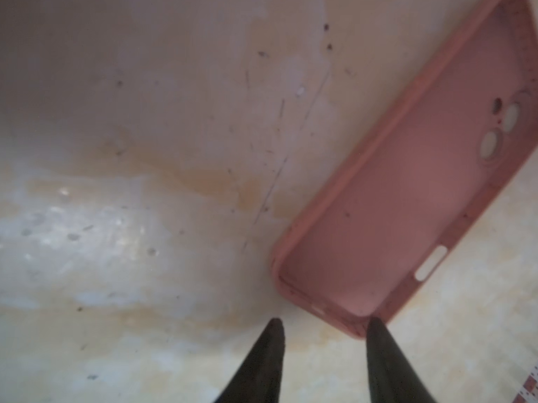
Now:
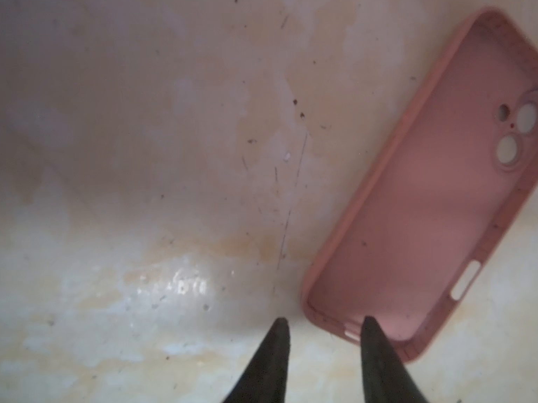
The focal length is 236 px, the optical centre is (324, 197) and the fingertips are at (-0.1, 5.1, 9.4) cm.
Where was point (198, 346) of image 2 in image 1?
[130, 299]
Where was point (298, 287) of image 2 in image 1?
[271, 249]
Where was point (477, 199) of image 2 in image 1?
[457, 186]
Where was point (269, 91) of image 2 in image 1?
out of view
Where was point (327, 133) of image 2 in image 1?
[349, 80]
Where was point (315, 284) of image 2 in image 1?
[291, 253]
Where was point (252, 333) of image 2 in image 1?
[208, 293]
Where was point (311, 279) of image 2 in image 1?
[288, 246]
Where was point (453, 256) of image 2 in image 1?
[425, 238]
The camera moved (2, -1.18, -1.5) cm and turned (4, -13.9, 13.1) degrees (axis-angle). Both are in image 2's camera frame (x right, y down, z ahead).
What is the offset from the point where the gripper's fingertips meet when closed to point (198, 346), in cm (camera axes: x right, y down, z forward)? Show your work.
Same point in image 1: (130, 299)
Lens distortion: small
With the camera's turn undone = (130, 299) rotated by (-4, 13.9, -13.1) degrees = (231, 335)
Shift in x = 231 - 198 = 33 px
Pixels from centre = 231 - 324 = -93 px
Depth = (focal length * move right - pixels from centre * move ahead) / shift = (236 * 2 - (-93) * (-1.5)) / 33 = (472 - 139.5) / 33 = 332.5 / 33 = 10.1 cm
Right of the camera: about -5.4 cm
Down from the camera: about 6.0 cm
From the fingertips = (right, down, depth) - fingertips = (-5.4, 6.0, 10.1) - (-0.1, 5.1, 9.4) = (-5.3, 0.9, 0.7) cm
Between the fingers? no
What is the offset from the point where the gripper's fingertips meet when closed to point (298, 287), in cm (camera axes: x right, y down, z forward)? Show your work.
Same point in image 1: (271, 249)
Lens distortion: small
With the camera's turn undone = (271, 249) rotated by (-4, 13.9, -13.1) degrees = (343, 270)
Shift in x = 343 - 298 = 45 px
Pixels from centre = 343 - 324 = 19 px
Depth = (focal length * move right - pixels from centre * move ahead) / shift = (236 * 2 - 19 * (-1.5)) / 45 = (472 - (-28.5)) / 45 = 500.5 / 45 = 11.1 cm
Right of the camera: about -1.2 cm
Down from the camera: about 3.9 cm
From the fingertips = (right, down, depth) - fingertips = (-1.2, 3.9, 11.1) - (-0.1, 5.1, 9.4) = (-1.1, -1.2, 1.7) cm
Between the fingers? no
